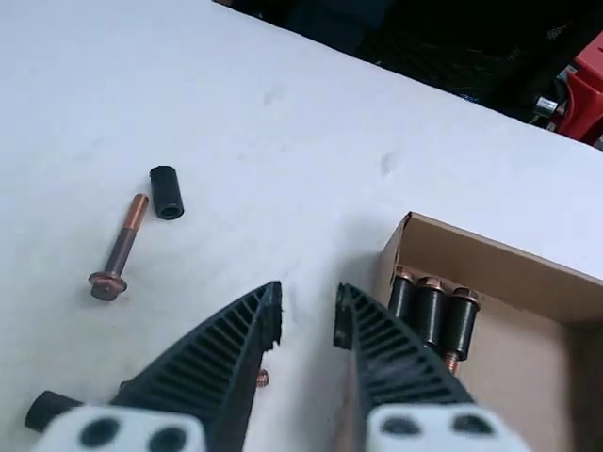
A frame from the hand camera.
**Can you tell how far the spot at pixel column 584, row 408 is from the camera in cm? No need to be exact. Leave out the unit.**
26

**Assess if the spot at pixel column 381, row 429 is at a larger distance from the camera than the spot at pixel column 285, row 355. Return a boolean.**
False

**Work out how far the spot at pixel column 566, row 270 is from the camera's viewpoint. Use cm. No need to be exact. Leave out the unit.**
25

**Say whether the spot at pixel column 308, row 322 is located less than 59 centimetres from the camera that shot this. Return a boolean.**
True

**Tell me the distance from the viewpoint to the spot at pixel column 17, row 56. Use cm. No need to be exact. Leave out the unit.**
33

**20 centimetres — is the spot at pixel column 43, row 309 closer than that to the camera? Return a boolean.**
False

